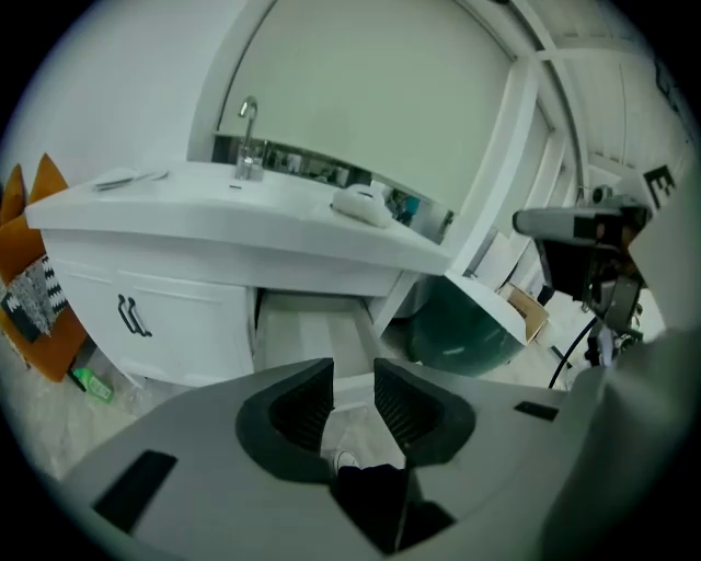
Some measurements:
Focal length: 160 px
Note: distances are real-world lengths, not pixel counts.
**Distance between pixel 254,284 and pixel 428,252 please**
0.305 m

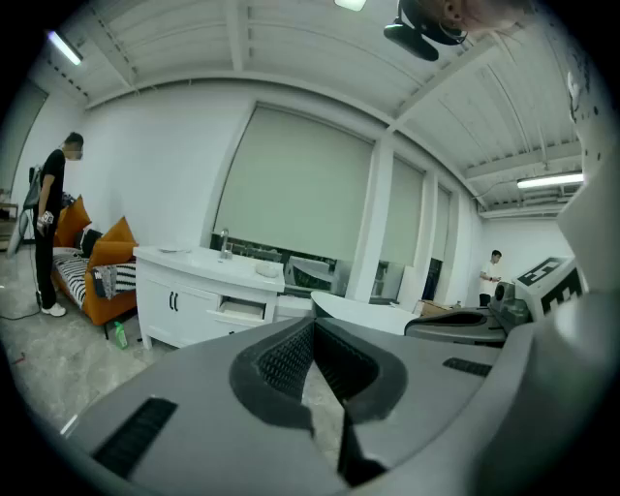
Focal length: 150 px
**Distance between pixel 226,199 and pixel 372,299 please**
2.184 m

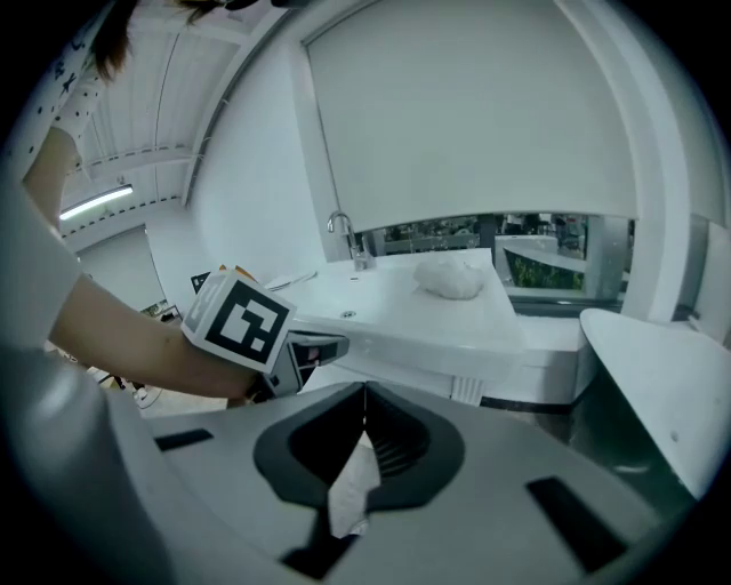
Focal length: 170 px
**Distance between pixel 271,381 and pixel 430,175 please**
0.869 m

